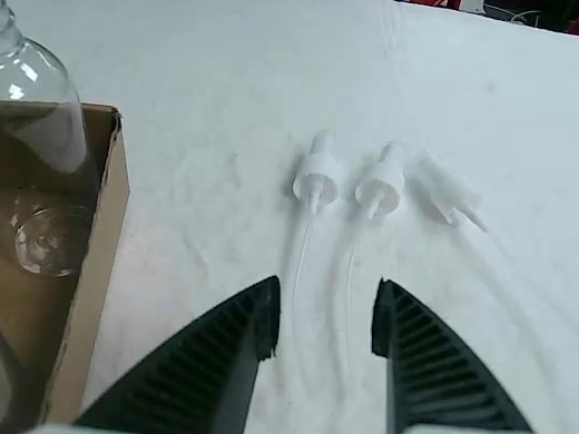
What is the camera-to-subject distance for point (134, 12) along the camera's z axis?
1.123 ft

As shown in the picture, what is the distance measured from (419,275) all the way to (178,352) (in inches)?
6.60

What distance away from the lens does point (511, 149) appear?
31.7 centimetres

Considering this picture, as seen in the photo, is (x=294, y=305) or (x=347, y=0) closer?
(x=294, y=305)

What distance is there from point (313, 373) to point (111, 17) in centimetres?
26.5

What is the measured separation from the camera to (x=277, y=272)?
0.24m

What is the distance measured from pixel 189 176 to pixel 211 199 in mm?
18

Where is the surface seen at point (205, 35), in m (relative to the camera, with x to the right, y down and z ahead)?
(-0.056, -0.122, 0.341)

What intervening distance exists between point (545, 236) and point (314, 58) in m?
0.19

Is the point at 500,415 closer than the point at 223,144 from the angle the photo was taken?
Yes

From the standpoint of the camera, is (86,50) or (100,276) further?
(86,50)

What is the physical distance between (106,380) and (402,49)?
0.30 metres

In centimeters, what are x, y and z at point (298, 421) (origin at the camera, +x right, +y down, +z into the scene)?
(0.4, 8.1, 19.8)

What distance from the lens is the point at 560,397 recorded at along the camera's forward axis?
0.22m

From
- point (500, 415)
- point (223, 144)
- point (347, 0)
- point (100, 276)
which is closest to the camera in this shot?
point (500, 415)

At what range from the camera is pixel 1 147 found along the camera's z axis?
0.17 meters

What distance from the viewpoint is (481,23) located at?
0.41 meters

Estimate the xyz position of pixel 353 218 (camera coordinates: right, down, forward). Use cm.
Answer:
(3.4, 0.1, 26.3)

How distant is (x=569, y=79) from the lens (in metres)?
0.38

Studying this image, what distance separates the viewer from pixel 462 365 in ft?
0.32

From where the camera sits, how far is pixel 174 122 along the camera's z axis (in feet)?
0.93

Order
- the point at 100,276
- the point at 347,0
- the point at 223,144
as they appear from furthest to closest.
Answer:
the point at 347,0, the point at 223,144, the point at 100,276

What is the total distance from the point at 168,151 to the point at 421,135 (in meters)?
0.15
